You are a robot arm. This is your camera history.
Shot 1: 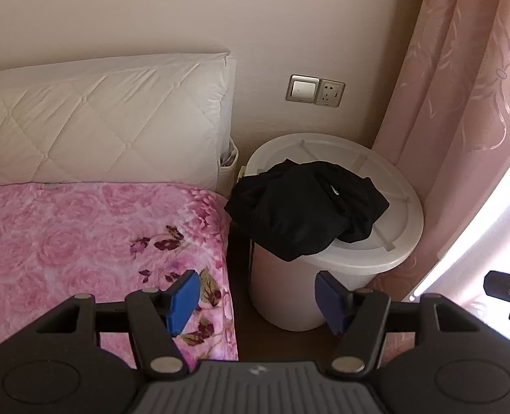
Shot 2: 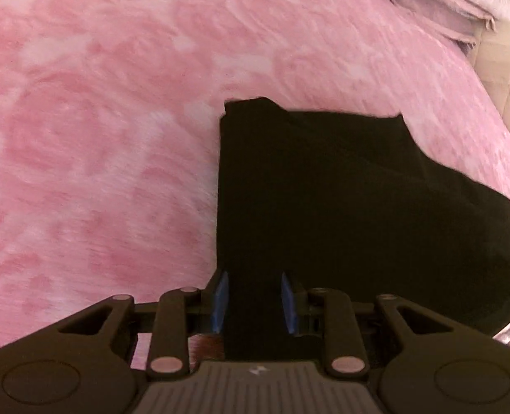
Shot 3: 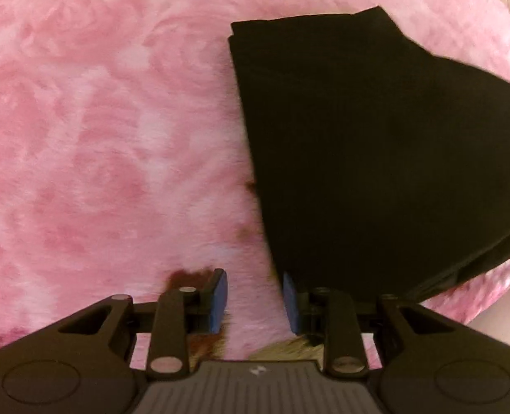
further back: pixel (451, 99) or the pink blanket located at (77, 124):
pixel (451, 99)
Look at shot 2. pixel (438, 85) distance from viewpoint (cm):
53.2
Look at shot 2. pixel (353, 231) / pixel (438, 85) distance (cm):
52.3
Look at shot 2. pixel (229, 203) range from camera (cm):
19.9
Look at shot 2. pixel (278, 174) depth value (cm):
21.4
